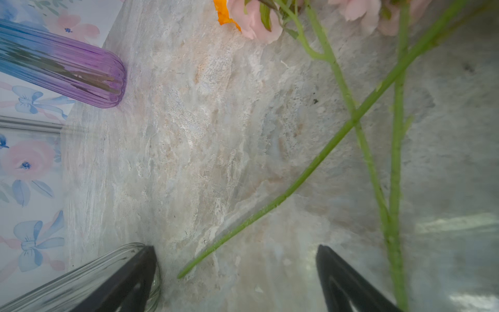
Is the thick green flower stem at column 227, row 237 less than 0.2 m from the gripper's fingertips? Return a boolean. True
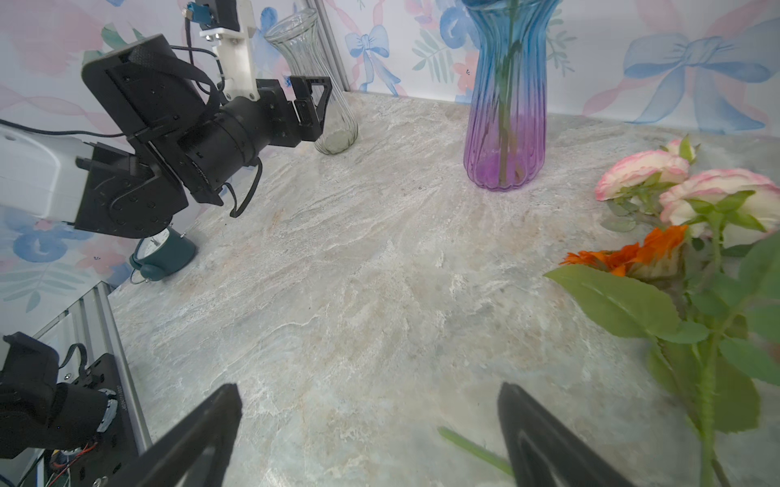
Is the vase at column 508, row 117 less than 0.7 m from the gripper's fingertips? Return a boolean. True
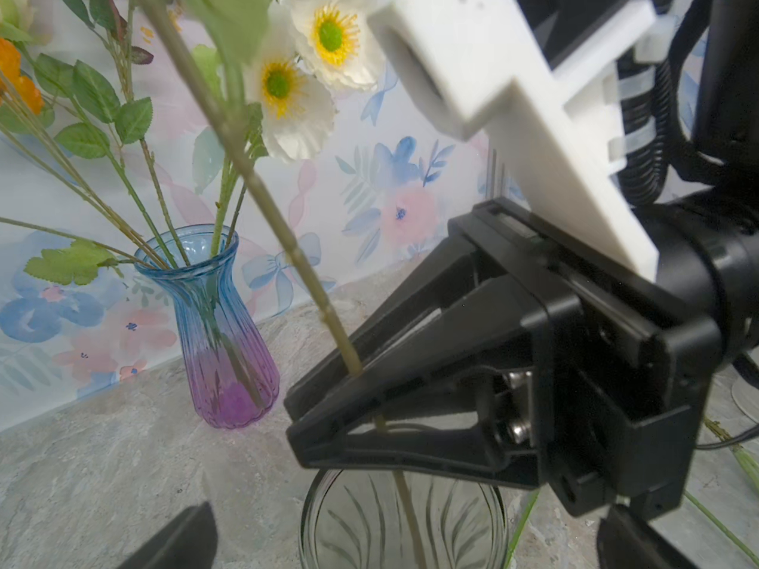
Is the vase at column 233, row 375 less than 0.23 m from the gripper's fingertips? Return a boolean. False
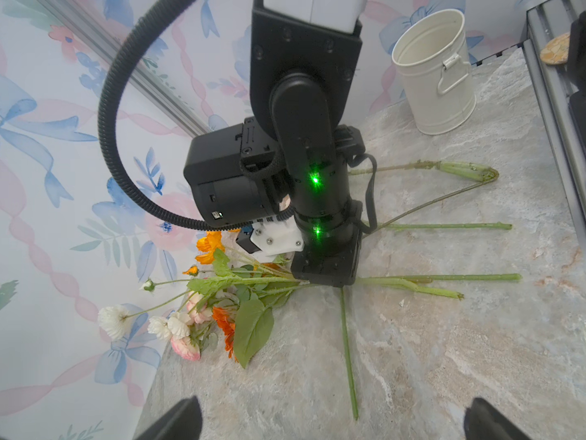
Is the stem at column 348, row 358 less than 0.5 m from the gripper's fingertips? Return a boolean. True
